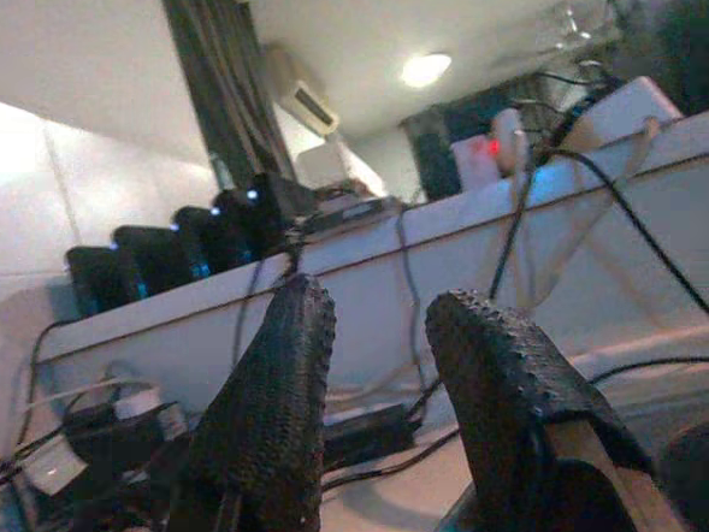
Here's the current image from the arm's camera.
[request] What's the 3D distance pixel 407,403 to pixel 447,302 in centimeters? Number only.
[reply] 45.1
[request] Could you estimate how far pixel 13,433 is from the camera in centimeters? Number only.
[reply] 57.9
[request] What is the depth value of pixel 533,367 in centimeters? Number only.
[reply] 7.0
[request] So which is further, pixel 651,95 or pixel 407,403?
[reply] pixel 407,403
[request] Depth to pixel 447,302, please. I need it in centimeters. Number only.
[reply] 10.2
[request] How far does pixel 396,346 lie from the point of view of this shot in centimeters? Number only.
[reply] 53.6
